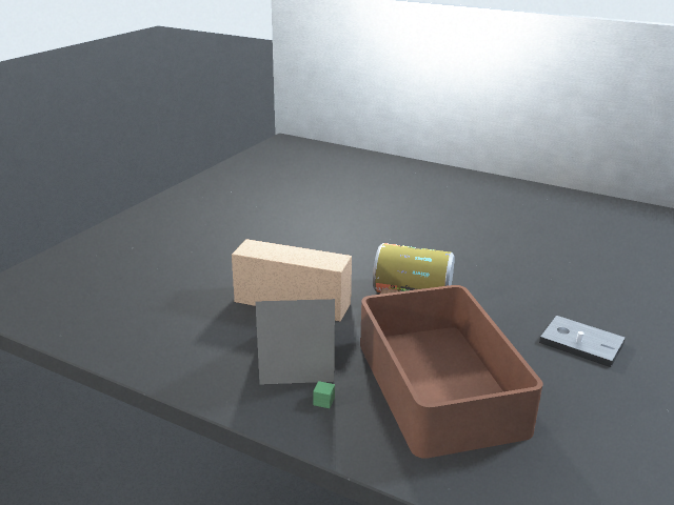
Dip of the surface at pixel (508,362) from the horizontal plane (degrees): 90
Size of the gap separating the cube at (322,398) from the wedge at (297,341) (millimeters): 24
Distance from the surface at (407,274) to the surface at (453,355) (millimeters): 147
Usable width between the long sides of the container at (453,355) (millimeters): 135
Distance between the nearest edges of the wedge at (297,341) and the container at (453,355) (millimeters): 40
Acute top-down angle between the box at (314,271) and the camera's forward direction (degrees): 73
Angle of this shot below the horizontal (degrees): 28
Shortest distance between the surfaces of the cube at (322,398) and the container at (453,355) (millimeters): 59
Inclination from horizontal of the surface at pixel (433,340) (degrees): 0
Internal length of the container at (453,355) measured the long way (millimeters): 216
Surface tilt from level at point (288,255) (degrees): 0
